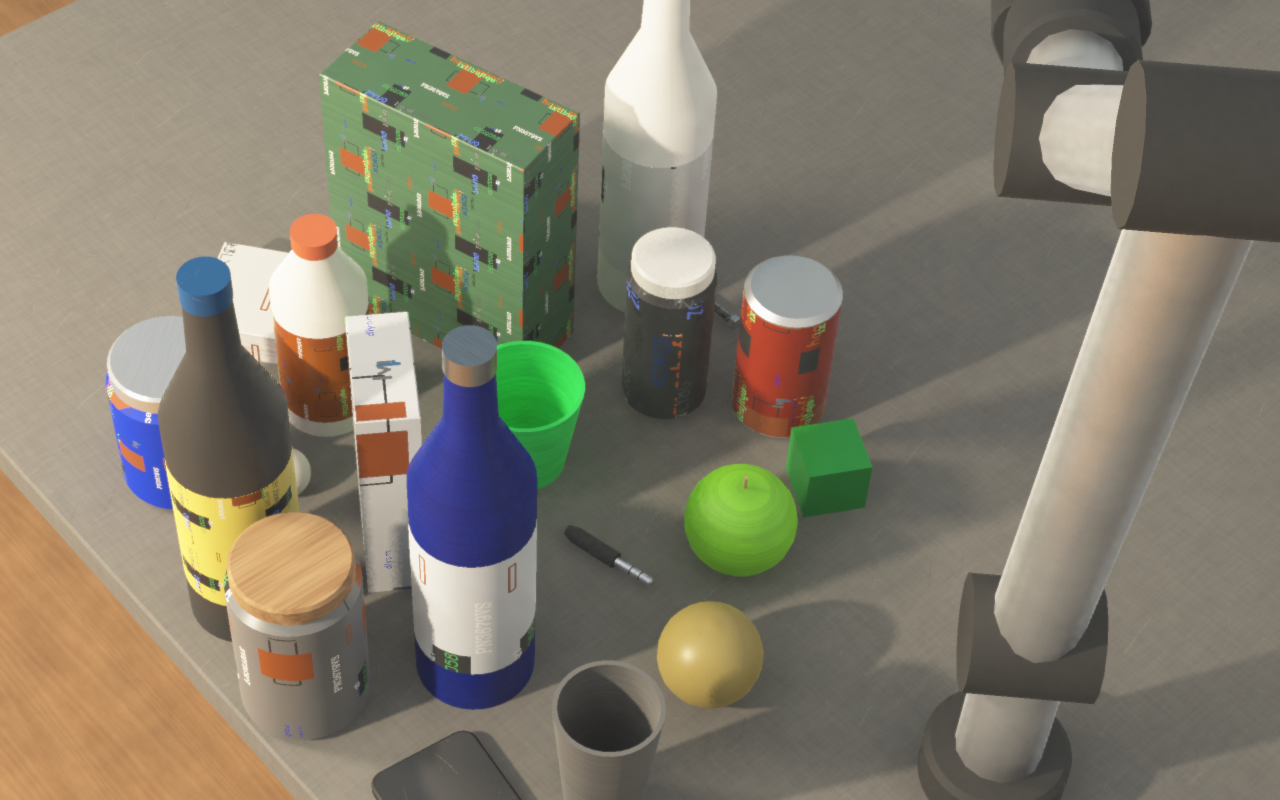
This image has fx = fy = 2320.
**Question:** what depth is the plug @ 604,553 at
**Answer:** about 1.53 m

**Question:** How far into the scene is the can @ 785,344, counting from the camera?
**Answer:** about 1.54 m

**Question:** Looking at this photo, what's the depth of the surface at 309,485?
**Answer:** about 1.57 m

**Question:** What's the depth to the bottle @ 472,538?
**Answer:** about 1.32 m

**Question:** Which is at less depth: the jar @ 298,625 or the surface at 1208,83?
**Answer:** the surface at 1208,83

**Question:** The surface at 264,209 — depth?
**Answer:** about 1.74 m

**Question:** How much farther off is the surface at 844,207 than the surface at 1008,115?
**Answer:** about 0.58 m

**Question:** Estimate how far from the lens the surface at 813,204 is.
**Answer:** about 1.77 m

